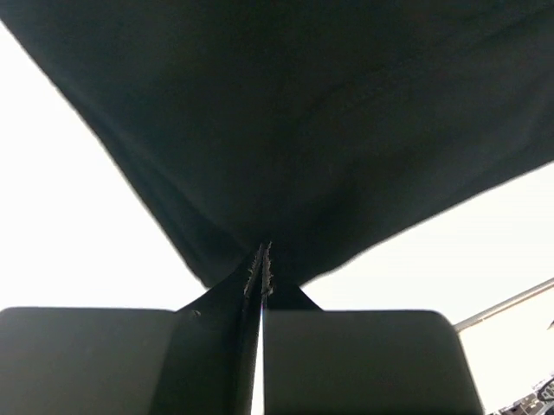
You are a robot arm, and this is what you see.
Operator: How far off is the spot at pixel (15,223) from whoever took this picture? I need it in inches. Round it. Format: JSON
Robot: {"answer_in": 5}
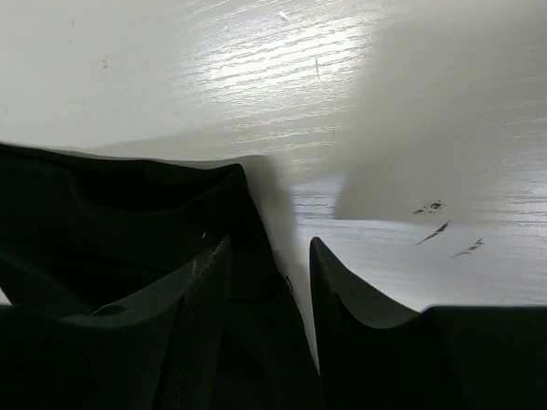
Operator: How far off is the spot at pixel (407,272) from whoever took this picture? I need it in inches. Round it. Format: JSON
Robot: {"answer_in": 6}
